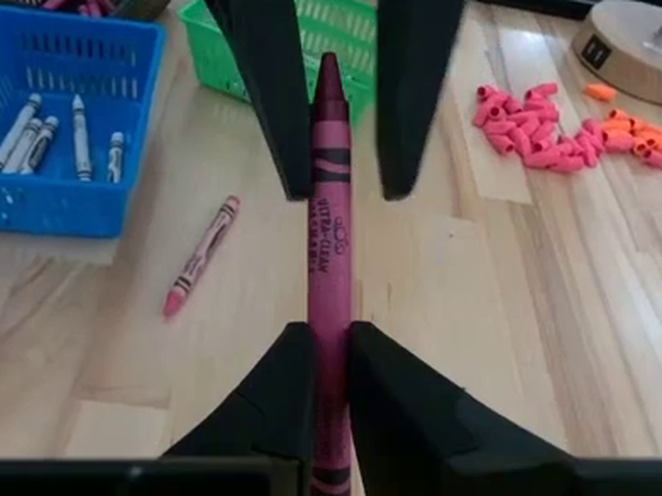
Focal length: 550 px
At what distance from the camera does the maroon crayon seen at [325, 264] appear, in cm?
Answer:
10 cm
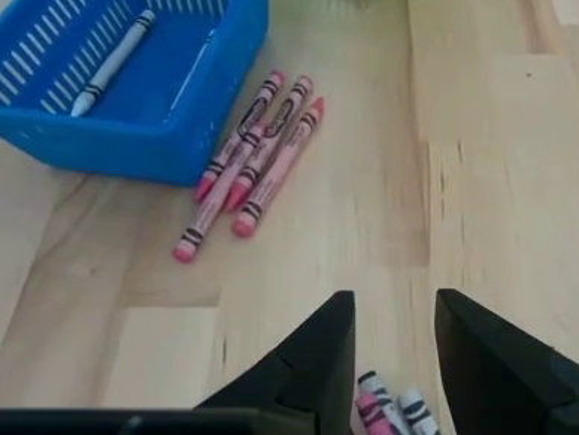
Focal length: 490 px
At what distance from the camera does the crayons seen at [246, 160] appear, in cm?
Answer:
25 cm
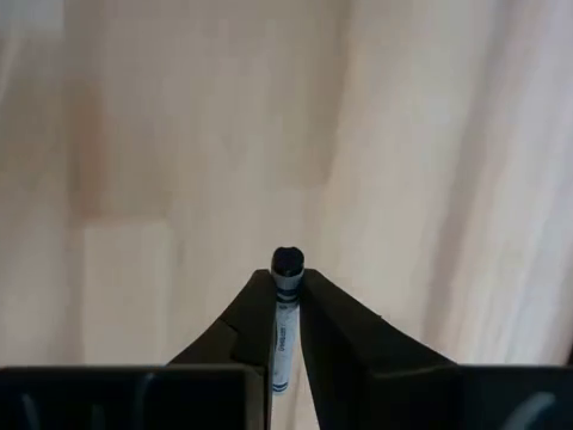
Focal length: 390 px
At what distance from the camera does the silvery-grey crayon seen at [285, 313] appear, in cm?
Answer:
10 cm
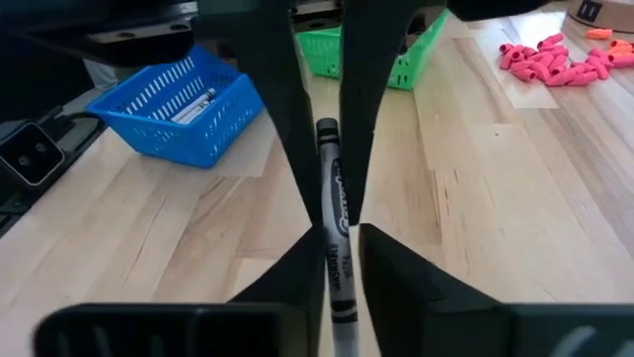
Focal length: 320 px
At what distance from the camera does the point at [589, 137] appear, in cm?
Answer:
27 cm
